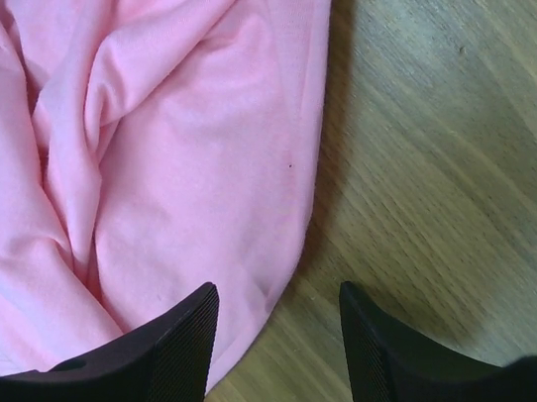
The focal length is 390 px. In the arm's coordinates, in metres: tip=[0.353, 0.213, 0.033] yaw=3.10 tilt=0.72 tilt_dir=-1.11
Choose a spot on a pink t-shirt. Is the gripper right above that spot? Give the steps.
Pink t-shirt: pixel (170, 158)
Where the gripper would land: (289, 281)
Offset right in the picture ≈ -0.053 m
Offset up in the picture ≈ 0.049 m
Picture right, in the arm's axes = (cos(yaw), sin(yaw)) = (cos(3.10), sin(3.10)) = (-0.999, 0.042)
Picture up, in the arm's axes = (-sin(yaw), cos(yaw)) = (-0.042, -0.999)
Move = offset right × picture right + offset up × picture up = -0.053 × (-0.999, 0.042) + 0.049 × (-0.042, -0.999) = (0.051, -0.051) m
Goal = tip + move = (0.353, 0.213) + (0.051, -0.051) = (0.404, 0.162) m
Distance to move = √(0.051² + (-0.051)²) = 0.072 m
Lined up (within 0.02 m)? 0.072 ≥ 0.02, so no
